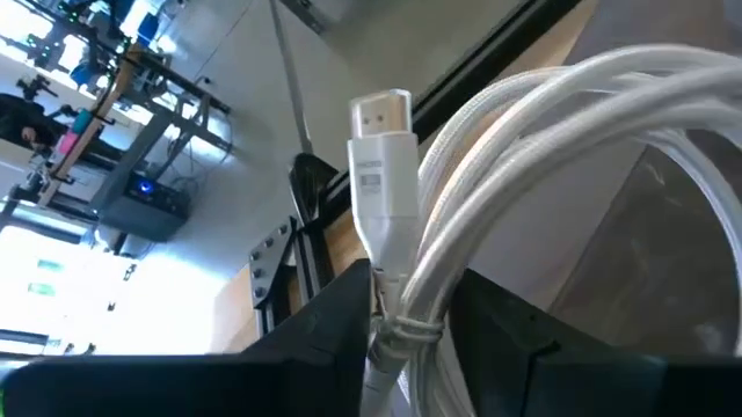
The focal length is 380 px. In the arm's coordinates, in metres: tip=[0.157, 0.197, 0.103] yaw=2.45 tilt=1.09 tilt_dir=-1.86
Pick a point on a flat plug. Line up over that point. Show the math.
Flat plug: pixel (383, 151)
Spot straight below the gripper: (408, 277)
Gap right in the picture: about 0.016 m (as if seen from straight overhead; perspective puts the point's pixel left of the landing spot)
Gap up in the picture: about 0.016 m
Picture right, in the arm's axes = (cos(yaw), sin(yaw)) = (cos(2.45), sin(2.45)) = (-0.770, 0.638)
Picture up, in the arm's axes = (-sin(yaw), cos(yaw)) = (-0.638, -0.770)
Move = gap right * picture right + gap up * picture up = 0.016 * (-0.770, 0.638) + 0.016 * (-0.638, -0.770) = (-0.023, -0.002) m
New position = tip + move = (0.157, 0.197) + (-0.023, -0.002) = (0.134, 0.195) m
Length of the move = sqrt((-0.023)^2 + (-0.002)^2) = 0.023 m
Already lined up (within 0.02 m)? 0.023 >= 0.02, so no
